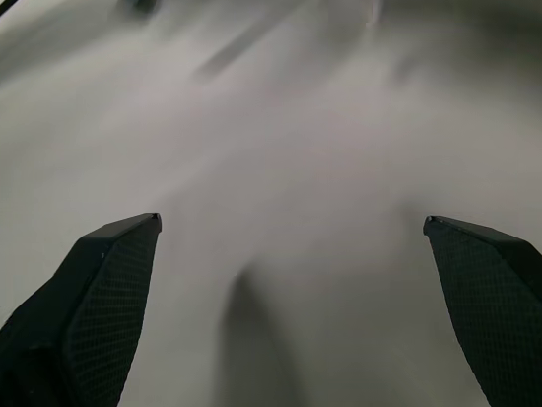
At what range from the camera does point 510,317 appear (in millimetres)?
70

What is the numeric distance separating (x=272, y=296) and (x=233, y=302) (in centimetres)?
1.2

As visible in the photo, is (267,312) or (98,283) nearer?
(98,283)

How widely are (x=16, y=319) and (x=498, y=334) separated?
83 mm

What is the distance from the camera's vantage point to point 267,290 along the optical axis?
122mm

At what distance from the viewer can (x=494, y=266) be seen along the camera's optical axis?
74mm

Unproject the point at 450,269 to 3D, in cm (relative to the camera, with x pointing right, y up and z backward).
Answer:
(4.1, -1.5, -9.1)

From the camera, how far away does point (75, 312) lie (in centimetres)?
5.8

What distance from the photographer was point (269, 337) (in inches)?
4.46

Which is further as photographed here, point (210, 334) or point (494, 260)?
point (210, 334)

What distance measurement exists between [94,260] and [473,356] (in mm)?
77

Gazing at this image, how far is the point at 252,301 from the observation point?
121 millimetres

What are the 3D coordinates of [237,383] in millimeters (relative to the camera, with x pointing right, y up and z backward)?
(-9, -50, -108)

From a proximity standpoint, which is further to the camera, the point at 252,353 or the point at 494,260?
the point at 252,353

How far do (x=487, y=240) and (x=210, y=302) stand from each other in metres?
0.080

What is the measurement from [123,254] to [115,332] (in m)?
0.015

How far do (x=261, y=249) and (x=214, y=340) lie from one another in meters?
0.032

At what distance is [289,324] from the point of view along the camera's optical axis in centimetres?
11.5

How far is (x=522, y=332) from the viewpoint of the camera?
66 millimetres

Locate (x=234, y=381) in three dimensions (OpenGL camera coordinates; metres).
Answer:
(-0.010, -0.050, -0.108)

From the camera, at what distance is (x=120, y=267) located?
0.074 metres
